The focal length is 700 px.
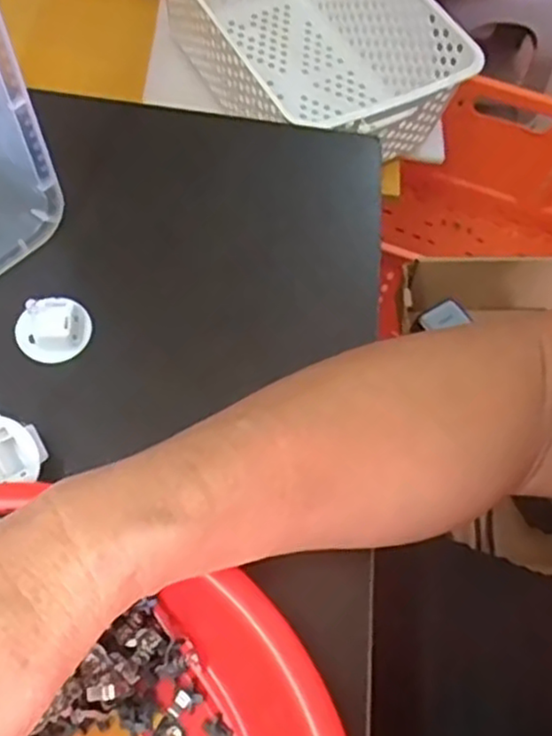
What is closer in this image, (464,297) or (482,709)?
(482,709)

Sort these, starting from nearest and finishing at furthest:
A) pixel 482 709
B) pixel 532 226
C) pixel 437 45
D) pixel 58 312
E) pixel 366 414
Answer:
pixel 366 414 < pixel 58 312 < pixel 482 709 < pixel 437 45 < pixel 532 226

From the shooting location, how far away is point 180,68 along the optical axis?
0.74m

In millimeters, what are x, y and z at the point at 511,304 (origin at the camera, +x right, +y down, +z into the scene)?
(263, -74, 811)

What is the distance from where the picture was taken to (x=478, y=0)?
50.86 inches

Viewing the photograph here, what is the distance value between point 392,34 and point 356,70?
2.46 inches

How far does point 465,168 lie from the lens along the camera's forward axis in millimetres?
1303

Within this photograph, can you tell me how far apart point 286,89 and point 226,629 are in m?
0.63

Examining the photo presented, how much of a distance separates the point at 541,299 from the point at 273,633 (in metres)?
0.65

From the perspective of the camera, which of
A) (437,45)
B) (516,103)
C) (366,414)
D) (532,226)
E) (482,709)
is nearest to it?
(366,414)

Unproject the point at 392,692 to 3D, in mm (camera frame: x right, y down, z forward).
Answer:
(72, 203, 462)

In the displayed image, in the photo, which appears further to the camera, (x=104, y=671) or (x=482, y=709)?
(x=482, y=709)

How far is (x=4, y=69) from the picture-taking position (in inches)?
10.44

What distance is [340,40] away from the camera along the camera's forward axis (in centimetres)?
78.6

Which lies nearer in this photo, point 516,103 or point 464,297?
point 464,297

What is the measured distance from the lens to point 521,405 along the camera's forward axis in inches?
10.92

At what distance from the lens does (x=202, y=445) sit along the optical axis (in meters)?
0.22

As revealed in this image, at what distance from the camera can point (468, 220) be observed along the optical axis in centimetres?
140.0

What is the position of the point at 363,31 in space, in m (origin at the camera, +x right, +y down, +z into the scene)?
(0.095, -0.369, 0.758)

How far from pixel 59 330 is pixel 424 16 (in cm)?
55.2

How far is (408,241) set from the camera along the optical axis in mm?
1341

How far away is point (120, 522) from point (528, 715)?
1.186 ft

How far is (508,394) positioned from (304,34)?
649 mm
